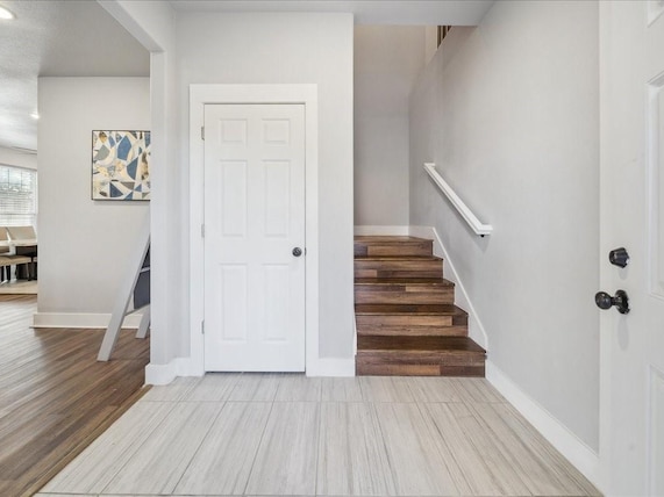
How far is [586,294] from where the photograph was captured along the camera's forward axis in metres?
1.57

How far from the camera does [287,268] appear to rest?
2515 mm

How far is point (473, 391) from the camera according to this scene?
7.53 feet

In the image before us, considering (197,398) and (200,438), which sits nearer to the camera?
(200,438)

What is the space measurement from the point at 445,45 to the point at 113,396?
3.97 m

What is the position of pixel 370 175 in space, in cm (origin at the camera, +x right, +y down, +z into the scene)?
(50, -96, 463)

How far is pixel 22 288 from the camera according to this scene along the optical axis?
18.4 feet

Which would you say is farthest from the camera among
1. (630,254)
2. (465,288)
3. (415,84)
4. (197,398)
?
(415,84)

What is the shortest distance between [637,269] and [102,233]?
4.25 metres

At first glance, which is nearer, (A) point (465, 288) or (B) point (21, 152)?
(A) point (465, 288)

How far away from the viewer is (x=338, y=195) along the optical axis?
8.21 feet

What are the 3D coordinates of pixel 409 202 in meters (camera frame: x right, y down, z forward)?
(1.01, -0.60, 4.61)

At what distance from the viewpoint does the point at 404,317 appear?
2.80 meters

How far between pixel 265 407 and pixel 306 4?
8.69 ft

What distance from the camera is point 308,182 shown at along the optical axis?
2.48m

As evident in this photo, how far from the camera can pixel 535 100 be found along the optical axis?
1.91 meters

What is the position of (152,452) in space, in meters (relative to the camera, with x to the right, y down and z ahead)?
(-0.87, 0.98, 1.63)

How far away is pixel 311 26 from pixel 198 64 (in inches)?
33.5

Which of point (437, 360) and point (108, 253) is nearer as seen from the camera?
point (437, 360)

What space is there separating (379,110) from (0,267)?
23.3ft

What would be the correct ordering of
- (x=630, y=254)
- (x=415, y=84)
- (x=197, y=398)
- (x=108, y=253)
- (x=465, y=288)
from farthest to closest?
(x=415, y=84)
(x=108, y=253)
(x=465, y=288)
(x=197, y=398)
(x=630, y=254)

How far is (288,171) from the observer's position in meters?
2.49

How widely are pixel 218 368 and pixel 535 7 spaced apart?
2.97 m
